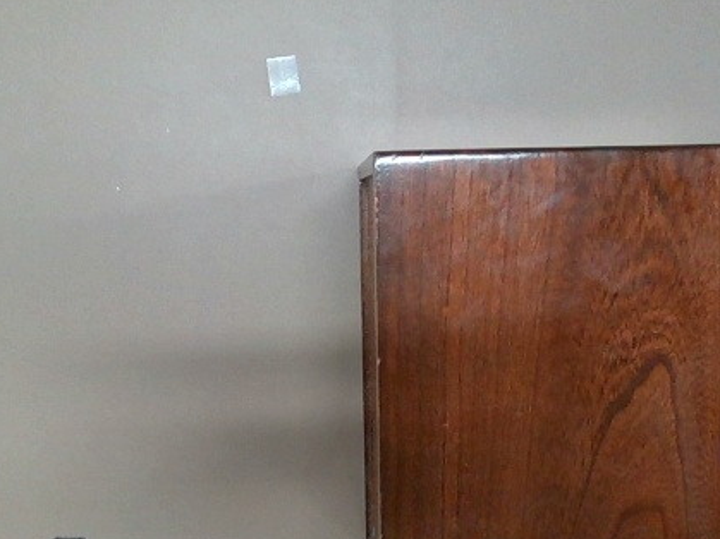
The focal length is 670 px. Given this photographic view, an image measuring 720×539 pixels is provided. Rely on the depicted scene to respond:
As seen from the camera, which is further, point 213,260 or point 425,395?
point 213,260

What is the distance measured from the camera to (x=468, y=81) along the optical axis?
1.835 feet

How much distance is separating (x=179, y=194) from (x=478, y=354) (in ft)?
1.007

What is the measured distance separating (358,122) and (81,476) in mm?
397

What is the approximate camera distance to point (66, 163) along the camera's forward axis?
1.801ft

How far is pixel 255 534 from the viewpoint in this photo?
0.594 m

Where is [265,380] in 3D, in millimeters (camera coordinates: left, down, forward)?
(83, 97, 578)

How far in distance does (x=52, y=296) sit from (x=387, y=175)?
0.354 metres

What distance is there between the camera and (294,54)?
55.0 centimetres

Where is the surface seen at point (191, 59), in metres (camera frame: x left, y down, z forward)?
(0.138, -0.171, 0.545)

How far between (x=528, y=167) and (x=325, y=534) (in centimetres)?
39.9

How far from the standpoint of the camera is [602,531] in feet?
1.269

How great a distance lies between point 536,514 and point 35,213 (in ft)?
1.493

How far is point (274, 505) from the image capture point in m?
0.592

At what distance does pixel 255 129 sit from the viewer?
0.555 metres

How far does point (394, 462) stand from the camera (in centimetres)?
37.6

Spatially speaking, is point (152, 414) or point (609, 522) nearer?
point (609, 522)

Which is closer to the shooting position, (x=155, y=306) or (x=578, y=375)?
(x=578, y=375)

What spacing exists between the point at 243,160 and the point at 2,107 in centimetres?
20.3

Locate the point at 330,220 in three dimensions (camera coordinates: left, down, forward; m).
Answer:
(0.025, -0.041, 0.566)

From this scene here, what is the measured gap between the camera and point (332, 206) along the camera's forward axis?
0.565 meters
